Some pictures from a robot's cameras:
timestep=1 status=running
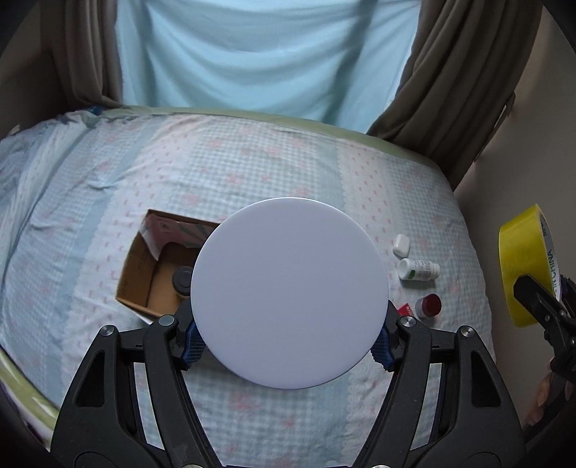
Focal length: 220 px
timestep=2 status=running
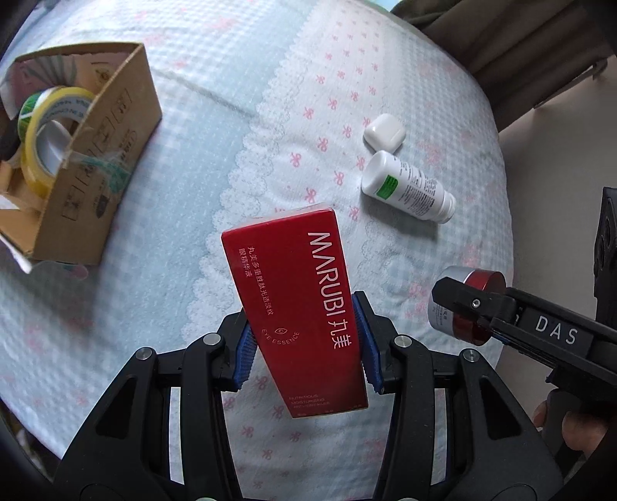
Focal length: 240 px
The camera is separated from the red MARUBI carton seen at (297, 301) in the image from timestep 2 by 8 centimetres.
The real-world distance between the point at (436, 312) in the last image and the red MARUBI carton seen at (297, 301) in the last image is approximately 11 centimetres.
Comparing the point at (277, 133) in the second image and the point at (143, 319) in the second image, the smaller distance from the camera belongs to the point at (143, 319) in the second image.
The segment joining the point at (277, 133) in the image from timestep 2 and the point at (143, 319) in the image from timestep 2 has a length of 22 centimetres.
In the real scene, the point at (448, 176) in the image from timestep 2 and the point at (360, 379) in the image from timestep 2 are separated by 31 centimetres, point to point.
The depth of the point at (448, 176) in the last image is 29 centimetres.
